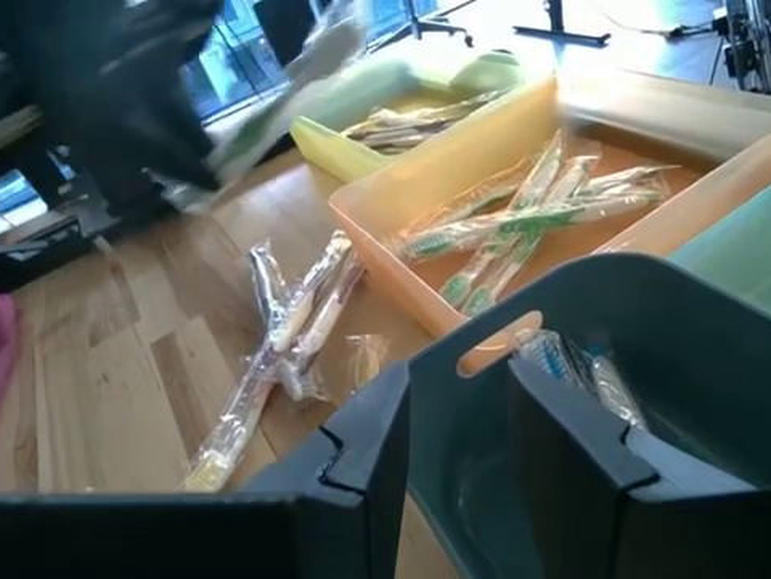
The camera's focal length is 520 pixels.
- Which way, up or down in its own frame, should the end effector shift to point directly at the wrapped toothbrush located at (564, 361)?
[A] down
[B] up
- A
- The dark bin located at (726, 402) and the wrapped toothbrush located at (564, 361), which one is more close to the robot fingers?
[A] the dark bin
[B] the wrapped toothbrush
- B
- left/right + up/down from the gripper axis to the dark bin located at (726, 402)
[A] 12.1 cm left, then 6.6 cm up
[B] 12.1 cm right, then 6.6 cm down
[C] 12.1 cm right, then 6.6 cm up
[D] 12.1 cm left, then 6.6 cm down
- B
